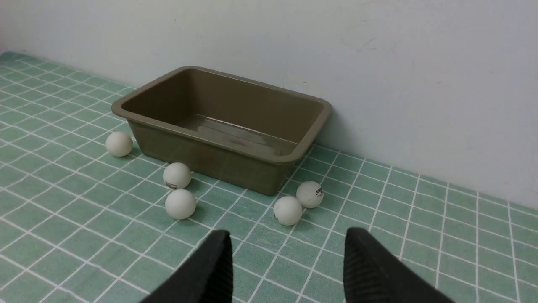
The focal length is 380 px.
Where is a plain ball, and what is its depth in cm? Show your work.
Pixel: (118, 143)
Edge pixels: (119, 131), (119, 156)
Size in the image = 156 - 131 = 25 px
Actual size: about 4.0 cm
Distance from the camera = focal length * actual size / size in the image = 380 * 4.0 / 25 = 60.8 cm
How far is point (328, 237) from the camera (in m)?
0.521
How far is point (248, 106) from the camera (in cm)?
72.1
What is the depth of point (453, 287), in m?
0.470
